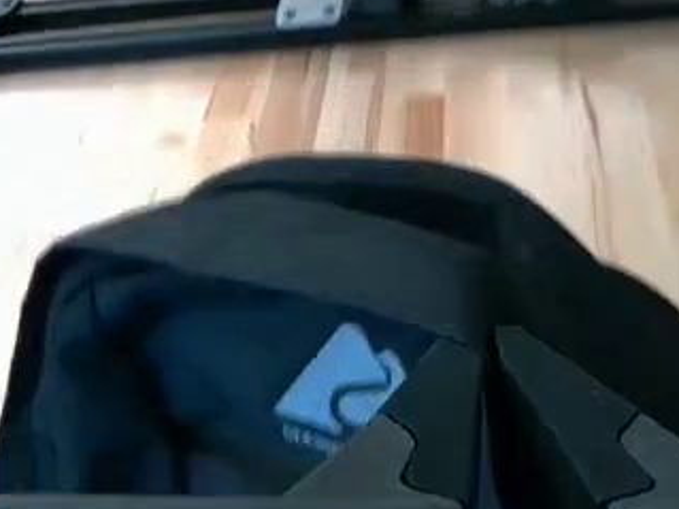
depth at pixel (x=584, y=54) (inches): 19.2
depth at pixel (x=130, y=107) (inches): 21.3
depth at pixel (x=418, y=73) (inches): 19.9
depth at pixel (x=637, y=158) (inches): 16.4
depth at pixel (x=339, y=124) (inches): 19.3
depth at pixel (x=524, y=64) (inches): 19.4
